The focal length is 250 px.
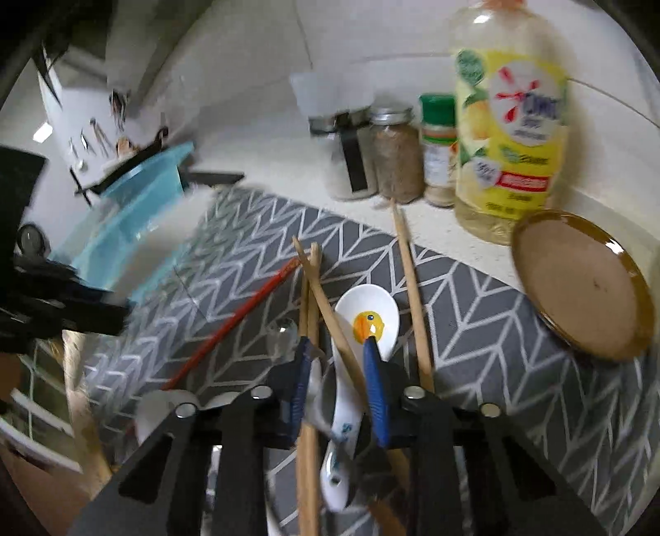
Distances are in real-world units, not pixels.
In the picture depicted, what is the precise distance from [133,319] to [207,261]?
0.388 ft

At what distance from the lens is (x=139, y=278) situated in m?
0.274

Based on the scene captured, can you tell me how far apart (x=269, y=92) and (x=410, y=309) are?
416 mm

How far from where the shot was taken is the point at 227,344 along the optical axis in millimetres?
177

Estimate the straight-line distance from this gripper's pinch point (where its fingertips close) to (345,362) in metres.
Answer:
0.011

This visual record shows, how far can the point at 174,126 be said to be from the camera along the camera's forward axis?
663 millimetres

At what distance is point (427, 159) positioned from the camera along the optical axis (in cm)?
21.0

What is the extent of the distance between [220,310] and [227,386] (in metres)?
0.073

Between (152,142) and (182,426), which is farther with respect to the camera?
(152,142)

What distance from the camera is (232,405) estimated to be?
68 mm

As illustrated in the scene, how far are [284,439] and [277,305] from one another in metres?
0.136

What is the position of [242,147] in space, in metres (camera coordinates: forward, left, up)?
(0.497, 0.217, 0.306)

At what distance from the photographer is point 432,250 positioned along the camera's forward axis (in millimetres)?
200

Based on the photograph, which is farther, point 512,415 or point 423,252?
point 423,252

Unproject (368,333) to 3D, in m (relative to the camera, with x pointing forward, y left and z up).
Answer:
(0.148, -0.019, -0.031)

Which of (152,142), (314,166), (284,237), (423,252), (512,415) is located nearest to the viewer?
(512,415)

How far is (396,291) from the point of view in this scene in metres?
0.177

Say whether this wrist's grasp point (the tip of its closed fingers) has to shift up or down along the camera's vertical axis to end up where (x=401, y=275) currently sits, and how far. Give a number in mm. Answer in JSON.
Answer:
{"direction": "up", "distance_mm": 40}

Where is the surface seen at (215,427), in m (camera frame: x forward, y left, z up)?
(0.063, 0.038, -0.046)

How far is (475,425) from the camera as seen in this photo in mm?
62

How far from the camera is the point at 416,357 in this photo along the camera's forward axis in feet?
0.465

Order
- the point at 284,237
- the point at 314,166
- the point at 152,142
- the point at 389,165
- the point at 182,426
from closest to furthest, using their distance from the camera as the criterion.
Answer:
the point at 182,426, the point at 389,165, the point at 284,237, the point at 314,166, the point at 152,142

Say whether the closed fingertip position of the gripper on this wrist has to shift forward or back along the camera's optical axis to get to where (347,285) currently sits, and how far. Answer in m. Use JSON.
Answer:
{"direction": "forward", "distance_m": 0.062}

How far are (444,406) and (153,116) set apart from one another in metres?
1.356

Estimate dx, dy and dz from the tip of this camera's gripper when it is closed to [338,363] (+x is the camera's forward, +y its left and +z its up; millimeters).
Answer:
(10, 1, -11)

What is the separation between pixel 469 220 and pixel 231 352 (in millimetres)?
223

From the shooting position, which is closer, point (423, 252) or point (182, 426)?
point (182, 426)
